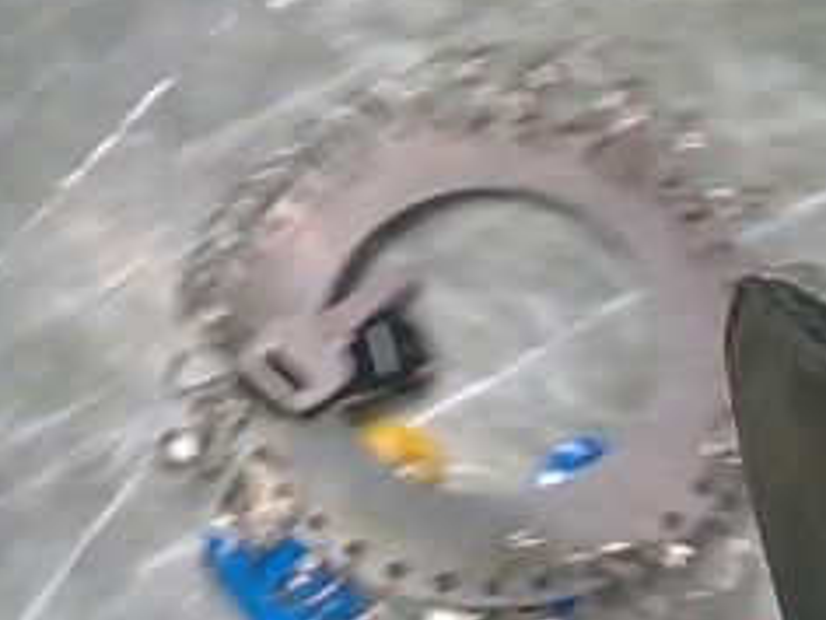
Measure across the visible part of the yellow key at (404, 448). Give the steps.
Real size ≈ 2.2 cm
Edges: (373, 422), (440, 478)
Size in the image = sqrt((440 - 373)^2 + (478 - 422)^2) = 87 px
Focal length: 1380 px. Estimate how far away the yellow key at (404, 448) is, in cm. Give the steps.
Depth = focal length * real size / size in the image = 1380 * 2.2 / 87 = 34.9 cm
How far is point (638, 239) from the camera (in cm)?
36.8
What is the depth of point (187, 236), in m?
0.39
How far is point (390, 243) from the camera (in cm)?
38.0
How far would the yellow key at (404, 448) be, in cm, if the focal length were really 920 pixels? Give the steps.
Depth = focal length * real size / size in the image = 920 * 2.2 / 87 = 23.3 cm
